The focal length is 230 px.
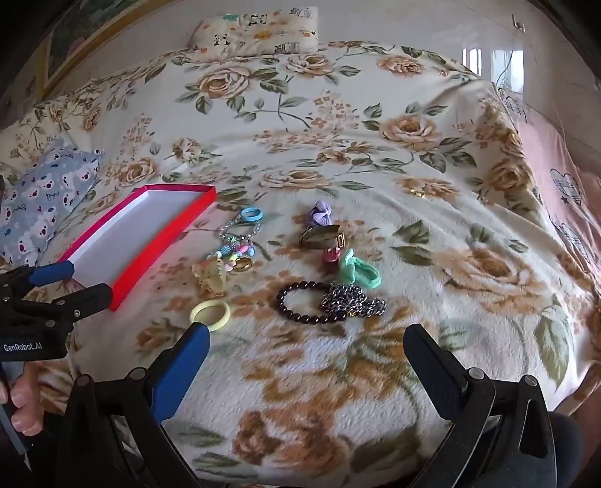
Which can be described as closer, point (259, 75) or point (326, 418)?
point (326, 418)

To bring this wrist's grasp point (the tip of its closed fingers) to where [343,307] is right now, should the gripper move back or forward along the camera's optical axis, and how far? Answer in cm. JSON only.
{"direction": "forward", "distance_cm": 6.5}

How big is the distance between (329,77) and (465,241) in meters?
0.594

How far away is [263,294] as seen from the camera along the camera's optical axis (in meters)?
0.216

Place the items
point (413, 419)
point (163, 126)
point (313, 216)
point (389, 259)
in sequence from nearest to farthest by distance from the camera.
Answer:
point (413, 419) → point (389, 259) → point (313, 216) → point (163, 126)

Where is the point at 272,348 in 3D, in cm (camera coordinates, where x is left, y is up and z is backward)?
(2.6, -7.1, -17.0)

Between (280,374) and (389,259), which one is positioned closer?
(280,374)

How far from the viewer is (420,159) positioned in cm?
54.0

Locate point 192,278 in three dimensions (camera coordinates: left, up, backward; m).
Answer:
(0.129, -0.024, -0.242)

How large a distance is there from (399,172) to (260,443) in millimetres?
537

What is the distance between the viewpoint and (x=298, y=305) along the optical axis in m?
0.208

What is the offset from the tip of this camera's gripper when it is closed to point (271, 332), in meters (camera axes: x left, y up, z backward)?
(0.029, -0.025, -0.053)

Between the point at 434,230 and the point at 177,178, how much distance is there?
2.050ft

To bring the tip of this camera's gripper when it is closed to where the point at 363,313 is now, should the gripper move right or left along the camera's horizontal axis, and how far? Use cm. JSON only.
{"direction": "right", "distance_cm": 5.0}

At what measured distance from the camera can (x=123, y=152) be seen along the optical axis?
0.546 m

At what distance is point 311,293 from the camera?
22.0 centimetres

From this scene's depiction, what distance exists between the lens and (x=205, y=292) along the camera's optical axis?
222 mm

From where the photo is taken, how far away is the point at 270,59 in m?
0.512

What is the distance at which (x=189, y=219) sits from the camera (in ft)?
1.116

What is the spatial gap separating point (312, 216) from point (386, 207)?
0.119 meters

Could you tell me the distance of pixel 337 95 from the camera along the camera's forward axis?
0.554 m

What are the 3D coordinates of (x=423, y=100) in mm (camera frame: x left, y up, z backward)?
(-370, 494, -530)

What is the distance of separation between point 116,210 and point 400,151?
72.1 centimetres

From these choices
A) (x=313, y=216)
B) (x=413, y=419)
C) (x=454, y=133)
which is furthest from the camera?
(x=454, y=133)

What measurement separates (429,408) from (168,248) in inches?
14.25

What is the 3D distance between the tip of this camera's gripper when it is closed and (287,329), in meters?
0.061

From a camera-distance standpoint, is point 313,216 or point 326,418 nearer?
point 326,418
